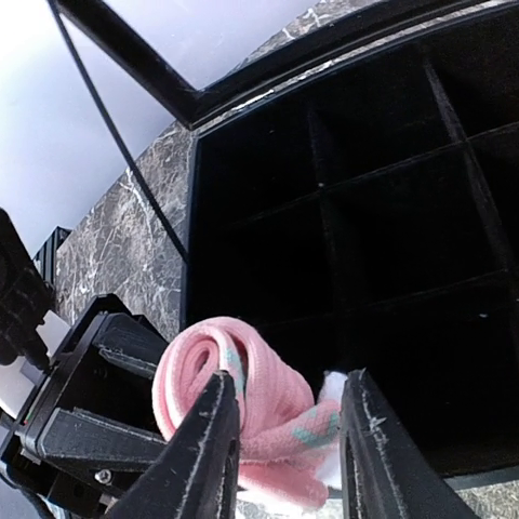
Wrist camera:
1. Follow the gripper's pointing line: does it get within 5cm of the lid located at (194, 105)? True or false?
False.
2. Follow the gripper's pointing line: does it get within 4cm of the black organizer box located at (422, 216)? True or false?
False.
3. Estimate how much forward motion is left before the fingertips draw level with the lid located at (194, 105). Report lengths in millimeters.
226mm ahead.
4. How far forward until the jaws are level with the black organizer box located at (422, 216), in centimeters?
15.5cm in the pointing direction.
